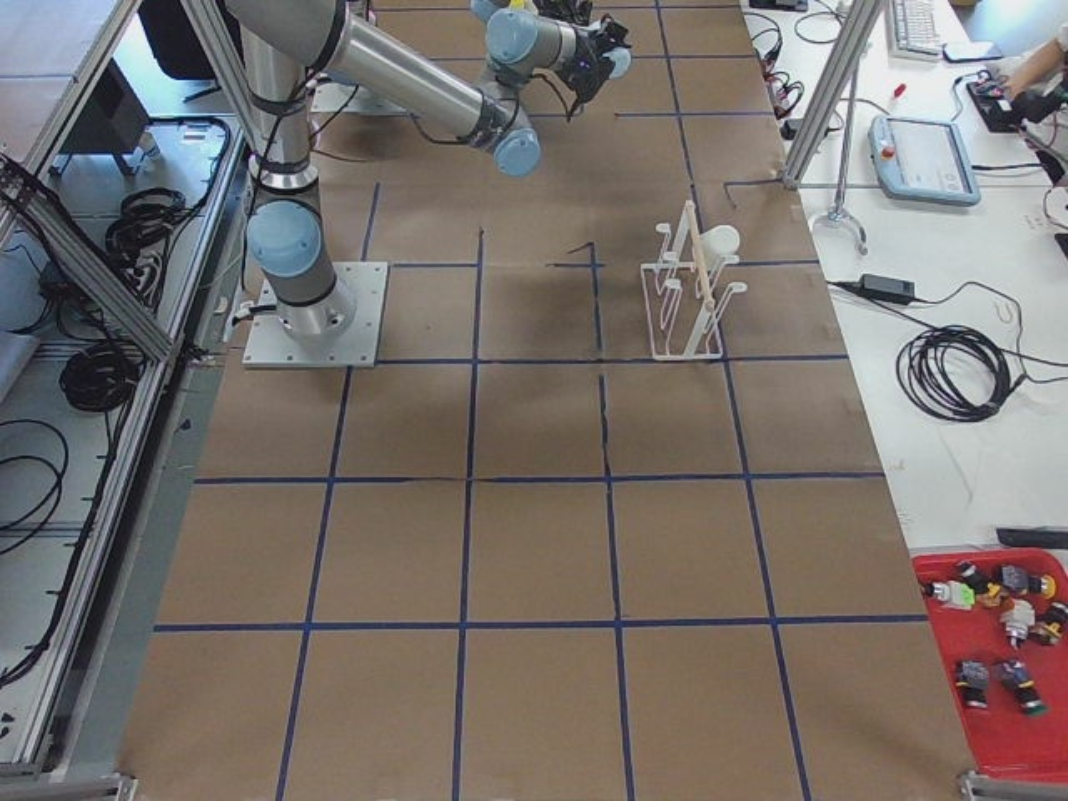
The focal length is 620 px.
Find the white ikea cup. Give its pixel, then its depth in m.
(720, 244), 1.126 m
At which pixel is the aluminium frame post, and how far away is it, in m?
(855, 32), 1.097 m
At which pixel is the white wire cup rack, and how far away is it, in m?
(680, 329), 1.197 m
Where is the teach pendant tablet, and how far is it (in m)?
(925, 161), 1.521 m
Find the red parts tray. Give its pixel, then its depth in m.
(1003, 740), 0.919 m
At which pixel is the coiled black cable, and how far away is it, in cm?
(958, 371), 124.4 cm
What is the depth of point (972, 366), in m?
1.253
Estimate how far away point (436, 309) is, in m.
1.242
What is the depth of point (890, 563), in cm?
98.1
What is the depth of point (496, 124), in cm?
93.7
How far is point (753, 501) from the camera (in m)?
1.034
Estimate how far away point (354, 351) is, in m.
1.180
